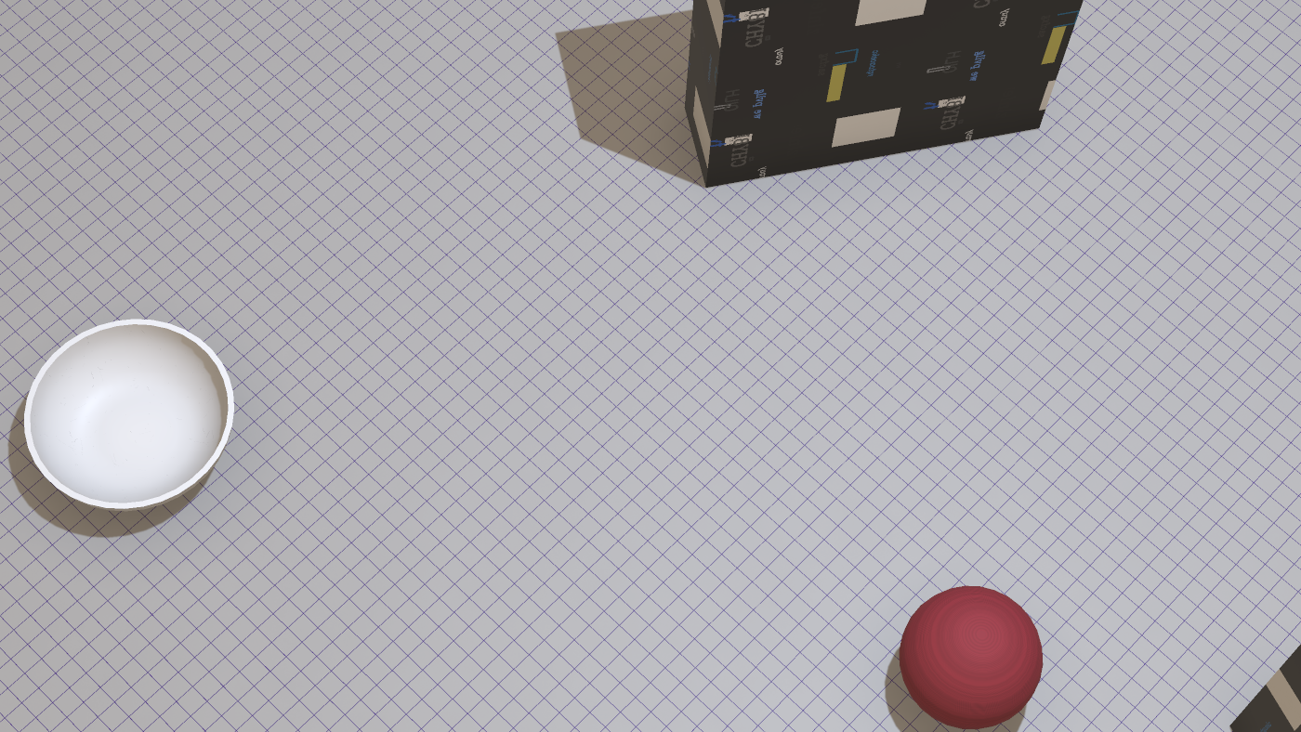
1. Tell me how far into the scene pixel (x=755, y=133) sits, measured from the camera. Roughly is fine.
1225 mm
2. Estimate the distance from the camera to the ball at (x=970, y=658). Roughly is fine.
1089 mm
3. Tell me the distance from the camera to the bowl at (x=129, y=414). Roughly is fine.
1196 mm
4. What is the depth value of pixel (x=124, y=425)? Roughly is fine.
1193 mm
